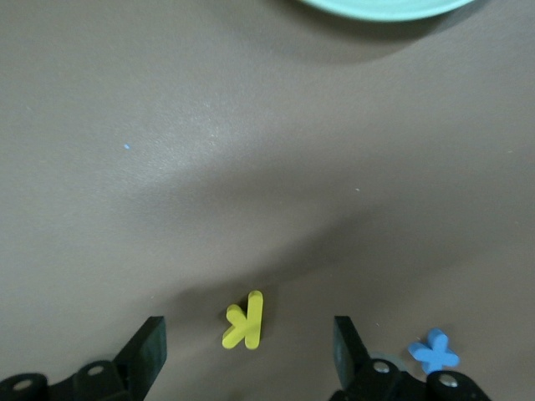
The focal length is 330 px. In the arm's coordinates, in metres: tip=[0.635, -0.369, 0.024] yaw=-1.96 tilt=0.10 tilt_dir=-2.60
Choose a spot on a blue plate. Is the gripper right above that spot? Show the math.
Blue plate: at (385, 14)
Spot straight below the gripper: (249, 303)
Offset right in the picture ≈ 0.078 m
Offset up in the picture ≈ 0.160 m
Picture right, in the arm's axes = (cos(yaw), sin(yaw)) = (cos(-1.96), sin(-1.96)) = (-0.379, -0.925)
Picture up, in the arm's axes = (-sin(yaw), cos(yaw)) = (0.925, -0.379)
Move = offset right × picture right + offset up × picture up = 0.078 × (-0.379, -0.925) + 0.160 × (0.925, -0.379) = (0.118, -0.133) m
New position = tip + move = (0.635, -0.369) + (0.118, -0.133) = (0.753, -0.502) m
Distance to move = √(0.118² + (-0.133)²) = 0.178 m
Lined up (within 0.02 m)? 0.178 ≥ 0.02, so no
